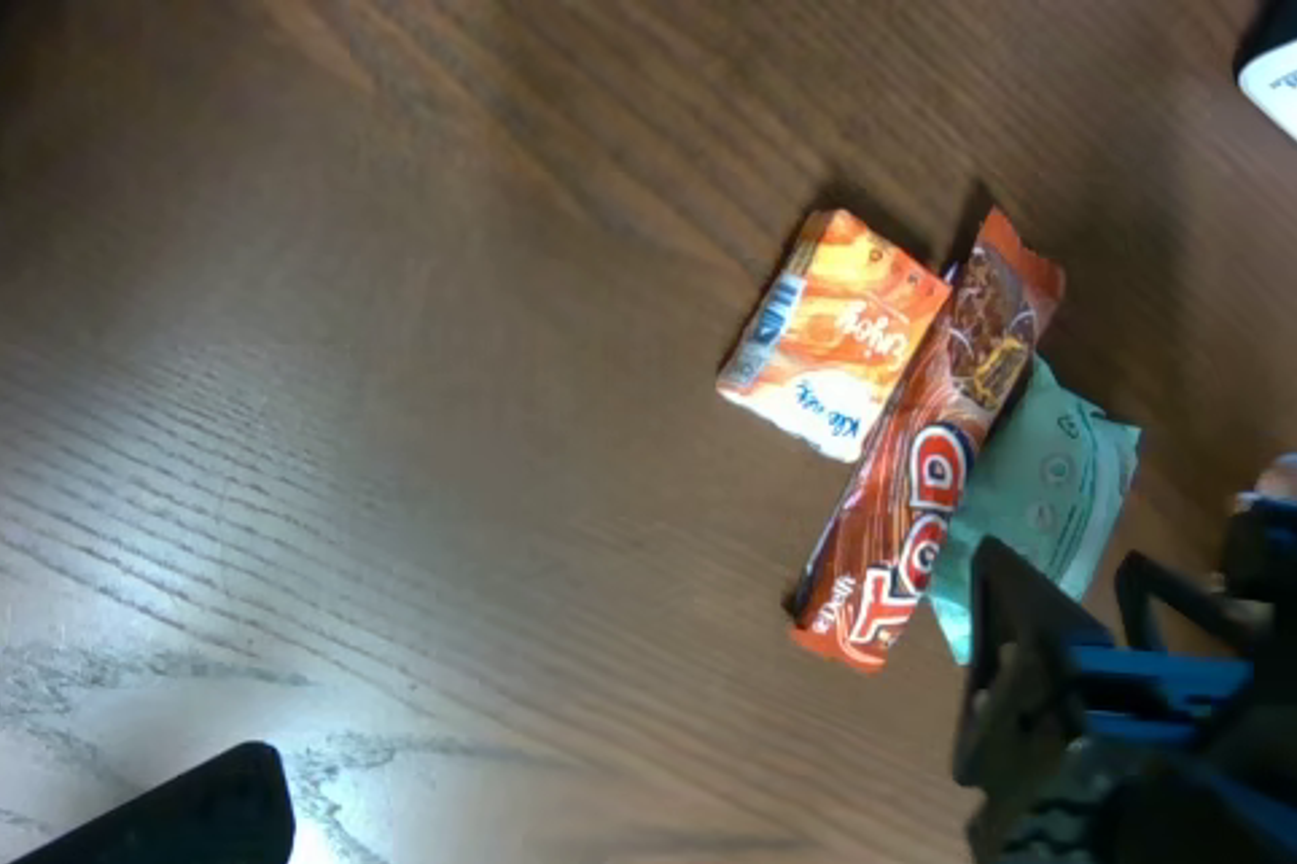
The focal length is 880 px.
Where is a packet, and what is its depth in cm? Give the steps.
Pixel: (870, 566)
Edges: (828, 655), (1027, 249)
Size in pixels = sqrt((1027 - 828)^2 + (655 - 249)^2) = 452 px
Actual size ≈ 17.0 cm
Depth = focal length * actual size / size in pixels = 880 * 17.0 / 452 = 33.1 cm
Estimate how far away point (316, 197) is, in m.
0.265
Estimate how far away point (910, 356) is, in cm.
30.8
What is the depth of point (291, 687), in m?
0.299
